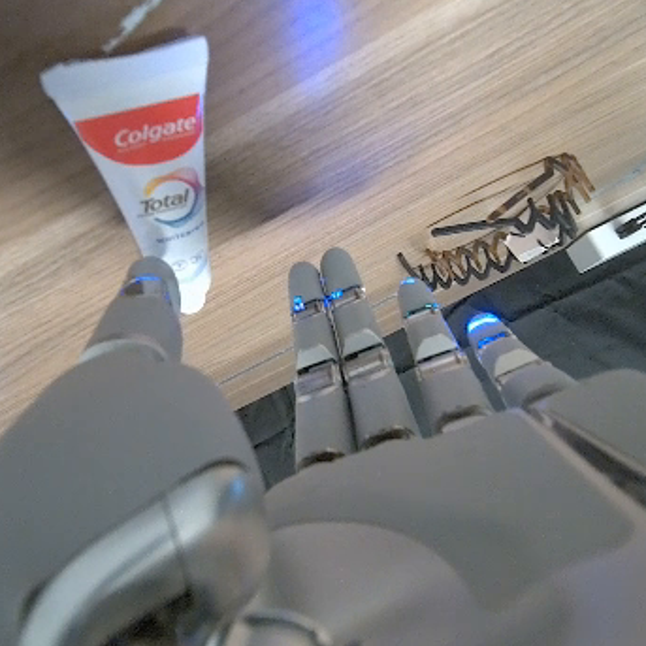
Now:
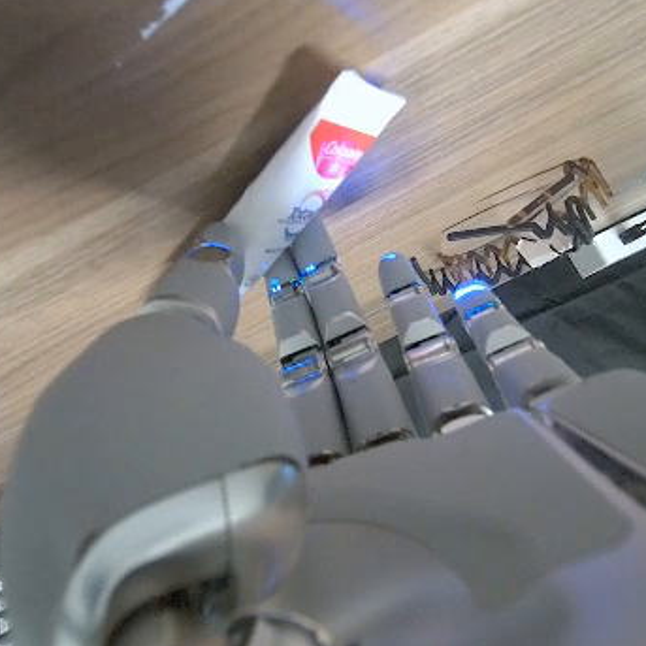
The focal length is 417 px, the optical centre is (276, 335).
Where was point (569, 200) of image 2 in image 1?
[554, 195]
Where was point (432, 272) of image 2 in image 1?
[421, 268]
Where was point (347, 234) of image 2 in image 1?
[328, 230]
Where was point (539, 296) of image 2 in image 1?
[537, 292]
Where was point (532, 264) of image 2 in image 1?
[520, 259]
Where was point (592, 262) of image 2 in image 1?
[589, 257]
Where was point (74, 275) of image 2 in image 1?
[60, 272]
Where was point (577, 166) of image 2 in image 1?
[557, 162]
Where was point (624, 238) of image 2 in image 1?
[620, 232]
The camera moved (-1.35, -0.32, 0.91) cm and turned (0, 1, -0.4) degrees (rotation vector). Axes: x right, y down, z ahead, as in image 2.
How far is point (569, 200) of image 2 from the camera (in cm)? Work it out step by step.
Same point in image 1: (554, 195)
Lens distortion: small, but non-square pixels can throw off triangulation
Depth by eye ≈ 29.6 cm
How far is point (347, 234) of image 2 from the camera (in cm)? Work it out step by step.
Same point in image 1: (328, 230)
Lens distortion: small, but non-square pixels can throw off triangulation
Depth by eye ≈ 23.4 cm
